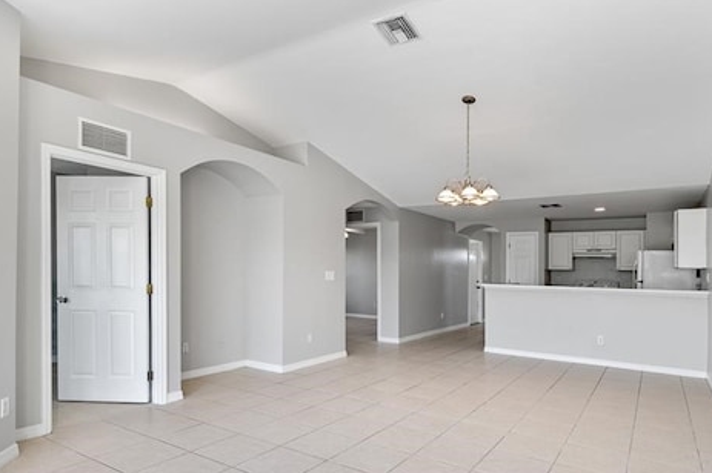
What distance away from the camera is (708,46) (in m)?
3.43

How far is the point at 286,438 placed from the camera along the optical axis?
11.2ft

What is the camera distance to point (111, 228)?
173 inches

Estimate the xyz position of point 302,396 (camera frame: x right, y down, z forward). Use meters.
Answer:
(-0.52, 1.59, 4.51)

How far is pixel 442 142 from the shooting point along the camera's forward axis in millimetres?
5549

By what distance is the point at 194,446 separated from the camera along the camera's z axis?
3313mm

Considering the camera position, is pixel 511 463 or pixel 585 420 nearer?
pixel 511 463

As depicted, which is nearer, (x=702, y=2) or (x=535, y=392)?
(x=702, y=2)

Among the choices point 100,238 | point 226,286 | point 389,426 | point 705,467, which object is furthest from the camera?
point 226,286

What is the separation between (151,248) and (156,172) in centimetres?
69

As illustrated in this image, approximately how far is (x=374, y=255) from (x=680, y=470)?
29.3 ft

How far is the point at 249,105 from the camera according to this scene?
5.33m

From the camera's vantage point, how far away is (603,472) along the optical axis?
2.75 meters

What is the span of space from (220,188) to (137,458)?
3.32 m

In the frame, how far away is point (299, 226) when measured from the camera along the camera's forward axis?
582 centimetres

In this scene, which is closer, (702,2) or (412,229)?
(702,2)

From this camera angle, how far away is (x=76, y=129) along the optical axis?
12.4 feet

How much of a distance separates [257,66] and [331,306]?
3178 millimetres

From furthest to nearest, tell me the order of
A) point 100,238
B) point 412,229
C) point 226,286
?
point 412,229 → point 226,286 → point 100,238

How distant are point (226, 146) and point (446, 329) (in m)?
5.85

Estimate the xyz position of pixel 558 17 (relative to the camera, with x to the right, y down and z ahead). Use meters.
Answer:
(1.51, -1.61, 3.41)

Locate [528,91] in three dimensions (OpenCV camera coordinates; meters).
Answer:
(1.63, -1.36, 4.31)

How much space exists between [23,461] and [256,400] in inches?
71.2
